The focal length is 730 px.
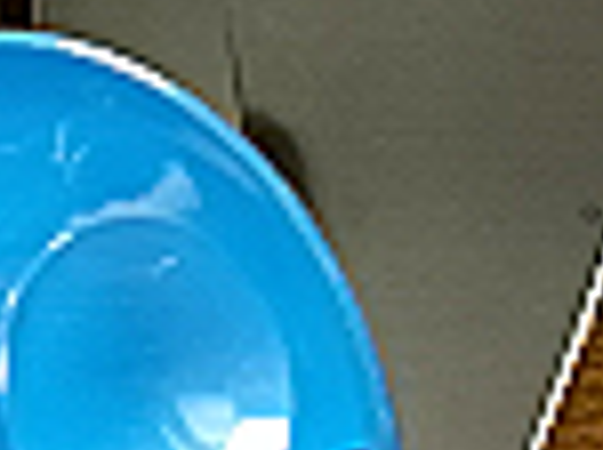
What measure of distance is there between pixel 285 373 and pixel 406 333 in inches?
9.77

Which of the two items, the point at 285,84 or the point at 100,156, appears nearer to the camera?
the point at 100,156

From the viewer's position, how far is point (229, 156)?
151 millimetres

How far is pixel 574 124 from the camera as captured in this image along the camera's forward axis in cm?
38.8

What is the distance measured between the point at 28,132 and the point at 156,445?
84 millimetres

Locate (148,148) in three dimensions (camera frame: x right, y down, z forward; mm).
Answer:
(-36, -18, 168)

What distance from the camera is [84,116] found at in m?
0.163

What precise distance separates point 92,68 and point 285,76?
1.024 ft

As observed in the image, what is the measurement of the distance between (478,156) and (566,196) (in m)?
0.050

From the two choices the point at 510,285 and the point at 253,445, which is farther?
the point at 510,285

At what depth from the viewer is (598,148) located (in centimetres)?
38.2

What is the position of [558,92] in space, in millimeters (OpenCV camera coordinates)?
(137, -72, 393)

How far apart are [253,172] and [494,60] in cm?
30.0

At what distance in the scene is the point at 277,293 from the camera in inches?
6.51

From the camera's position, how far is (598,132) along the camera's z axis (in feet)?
1.257

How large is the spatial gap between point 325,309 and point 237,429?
0.051 m

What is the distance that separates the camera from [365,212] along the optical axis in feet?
1.404

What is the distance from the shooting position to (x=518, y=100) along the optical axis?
1.314ft

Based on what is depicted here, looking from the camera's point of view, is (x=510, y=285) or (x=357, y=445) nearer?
(x=357, y=445)

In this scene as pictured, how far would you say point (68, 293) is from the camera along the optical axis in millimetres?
192

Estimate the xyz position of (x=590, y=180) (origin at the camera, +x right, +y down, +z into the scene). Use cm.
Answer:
(14.9, -2.3, 38.2)
